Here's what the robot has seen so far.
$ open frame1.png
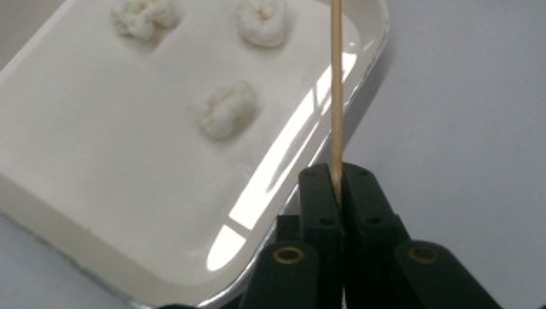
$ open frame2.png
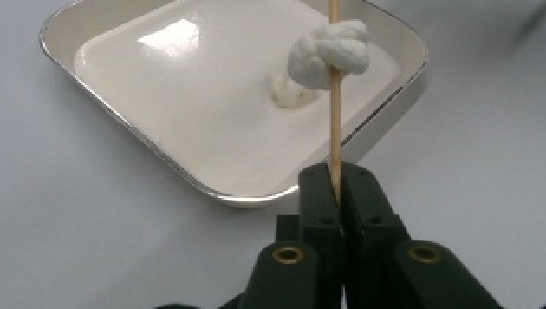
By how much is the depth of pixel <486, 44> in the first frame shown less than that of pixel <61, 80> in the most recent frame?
2.9cm
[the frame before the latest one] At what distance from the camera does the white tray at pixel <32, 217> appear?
13.9cm
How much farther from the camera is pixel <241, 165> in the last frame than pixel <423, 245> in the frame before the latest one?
9.6cm
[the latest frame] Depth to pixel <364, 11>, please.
22.0cm
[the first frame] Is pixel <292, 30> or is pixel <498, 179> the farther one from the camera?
pixel <292, 30>
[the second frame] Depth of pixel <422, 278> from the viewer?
6.1cm
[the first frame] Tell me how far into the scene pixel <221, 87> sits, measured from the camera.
16.0cm
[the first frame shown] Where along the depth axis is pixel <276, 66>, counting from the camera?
16.2cm
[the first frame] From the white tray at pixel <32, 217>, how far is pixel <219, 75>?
8.9cm
